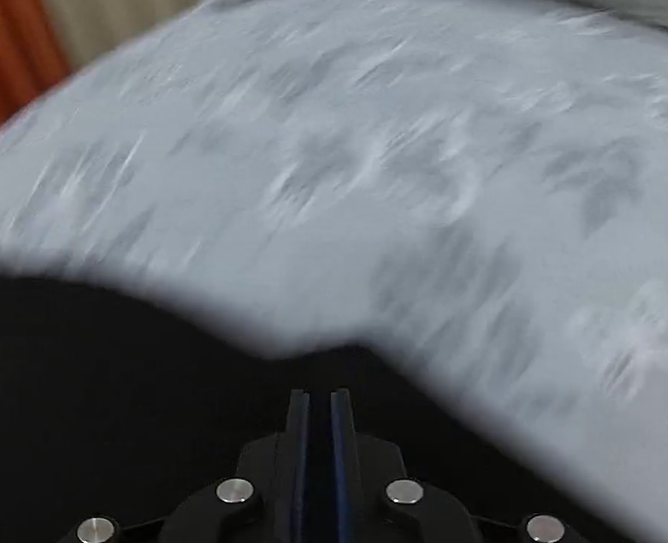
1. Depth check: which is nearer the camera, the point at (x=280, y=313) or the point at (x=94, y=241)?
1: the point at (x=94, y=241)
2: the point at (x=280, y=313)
2
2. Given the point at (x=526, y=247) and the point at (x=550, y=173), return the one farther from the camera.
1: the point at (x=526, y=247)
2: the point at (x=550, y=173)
2
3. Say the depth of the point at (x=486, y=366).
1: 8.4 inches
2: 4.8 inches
1
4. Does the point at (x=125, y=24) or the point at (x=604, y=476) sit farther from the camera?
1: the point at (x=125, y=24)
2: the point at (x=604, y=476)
1
